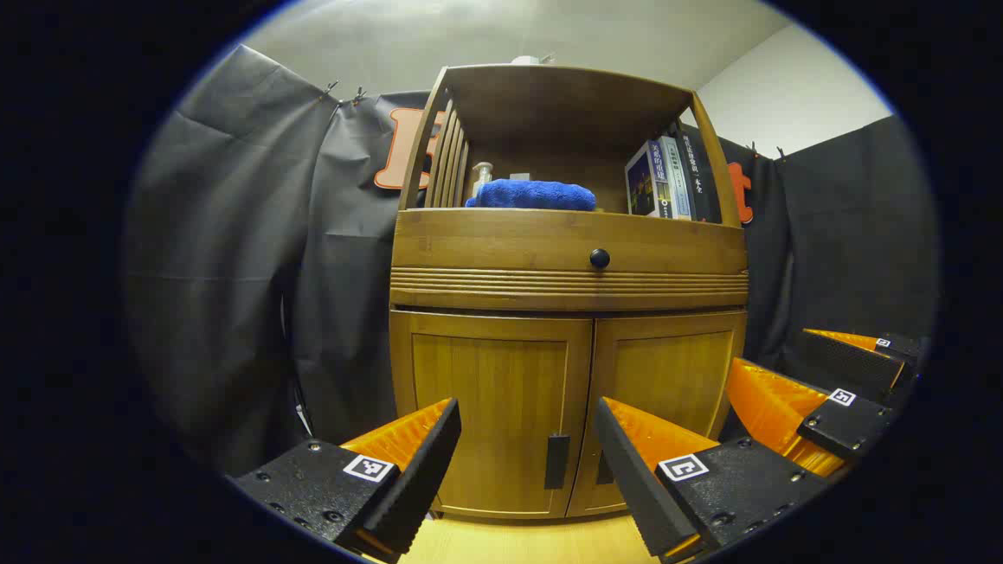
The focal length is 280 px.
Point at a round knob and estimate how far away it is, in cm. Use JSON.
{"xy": [600, 258], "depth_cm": 32.7}
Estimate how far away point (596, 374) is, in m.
0.329
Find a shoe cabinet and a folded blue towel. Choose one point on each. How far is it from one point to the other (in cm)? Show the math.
Shoe cabinet: at (569, 291), depth ≈ 33.3 cm
Folded blue towel: at (534, 194), depth ≈ 37.6 cm
Gap across the image ≈ 15.7 cm
Depth gap = 37.6 - 33.3 = 4.3 cm
Total distance = sqrt(gap across the image^2 + depth gap^2) = sqrt(15.7^2 + 4.3^2) = 16.3 cm
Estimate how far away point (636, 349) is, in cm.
33.4
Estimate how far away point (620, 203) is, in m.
0.732
